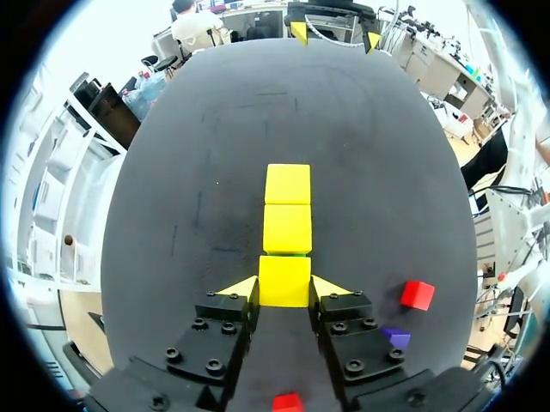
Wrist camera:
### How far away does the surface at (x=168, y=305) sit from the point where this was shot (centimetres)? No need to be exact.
18 centimetres

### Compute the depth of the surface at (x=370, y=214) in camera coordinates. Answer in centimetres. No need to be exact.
21 centimetres

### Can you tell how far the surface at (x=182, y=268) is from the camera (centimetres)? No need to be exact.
19 centimetres

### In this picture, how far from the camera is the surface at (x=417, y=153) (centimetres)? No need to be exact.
23 centimetres

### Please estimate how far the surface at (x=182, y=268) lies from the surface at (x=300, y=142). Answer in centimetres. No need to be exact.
23 centimetres

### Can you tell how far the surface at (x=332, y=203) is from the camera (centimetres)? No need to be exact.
21 centimetres

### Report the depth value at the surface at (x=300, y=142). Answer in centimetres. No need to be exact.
24 centimetres

